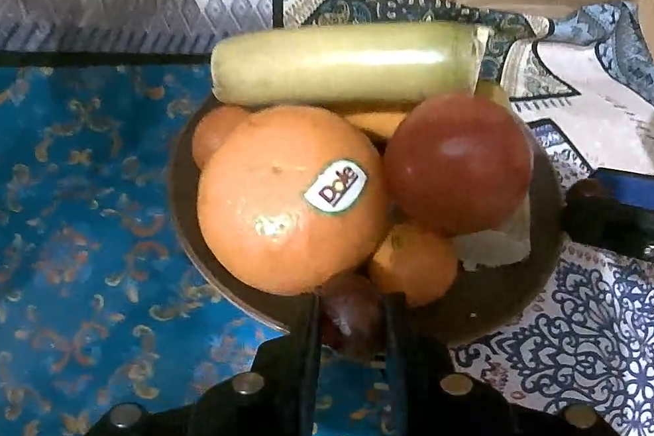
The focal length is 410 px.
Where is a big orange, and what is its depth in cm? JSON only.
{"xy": [287, 199], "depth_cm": 11.6}
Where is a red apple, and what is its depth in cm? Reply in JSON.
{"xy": [459, 160], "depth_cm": 11.8}
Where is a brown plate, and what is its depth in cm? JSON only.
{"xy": [500, 306], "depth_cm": 14.9}
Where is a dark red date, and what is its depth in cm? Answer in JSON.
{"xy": [354, 311], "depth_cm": 11.2}
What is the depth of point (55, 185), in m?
0.173
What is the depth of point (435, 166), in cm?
12.1
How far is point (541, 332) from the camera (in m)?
0.155
